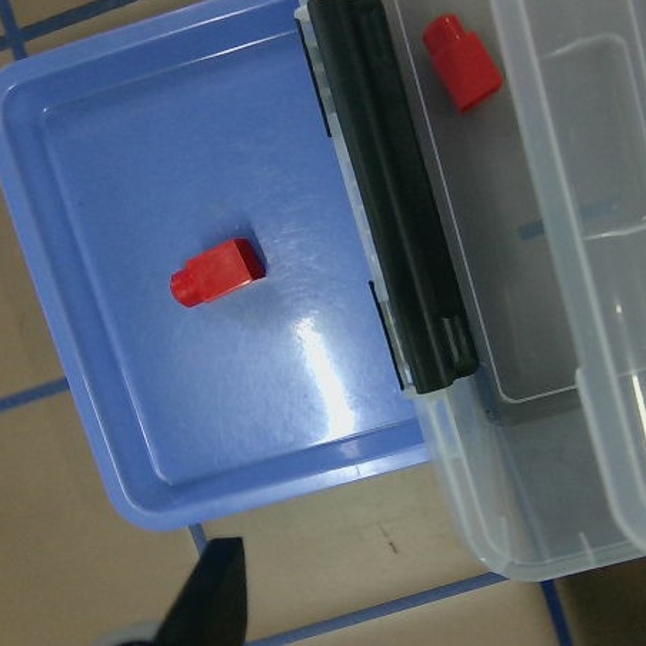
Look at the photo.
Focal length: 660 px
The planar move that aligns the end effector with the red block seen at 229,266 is 13 cm left and 5 cm up.
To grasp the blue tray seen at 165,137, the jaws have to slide left.
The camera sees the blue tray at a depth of 46 cm.
